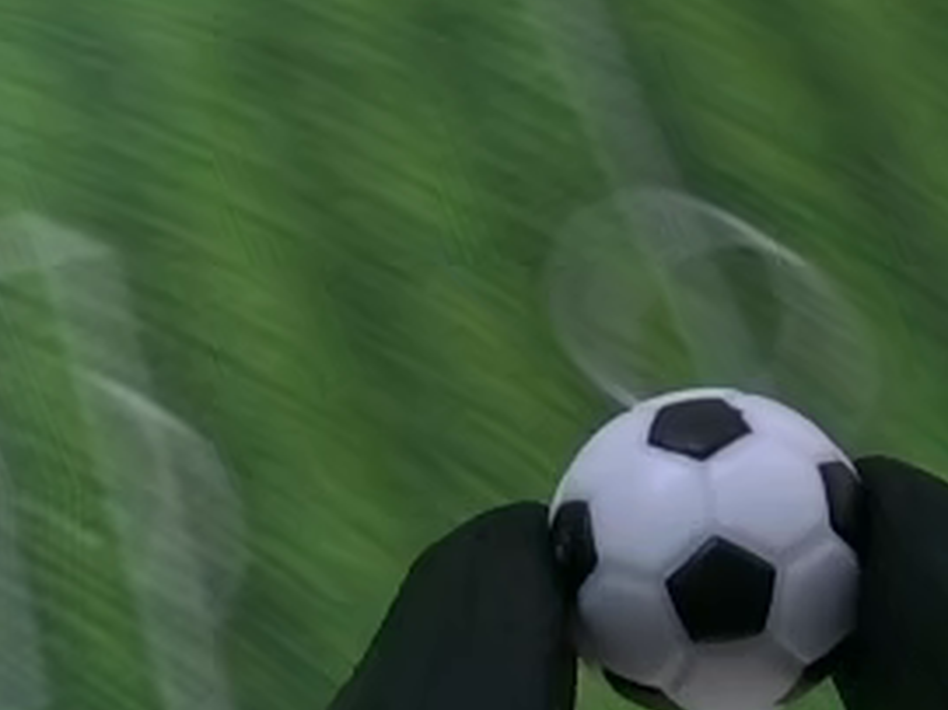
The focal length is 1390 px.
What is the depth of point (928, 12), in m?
0.200
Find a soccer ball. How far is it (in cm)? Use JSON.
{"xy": [711, 505], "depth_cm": 8.9}
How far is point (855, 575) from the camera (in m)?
0.092
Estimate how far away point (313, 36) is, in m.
0.183
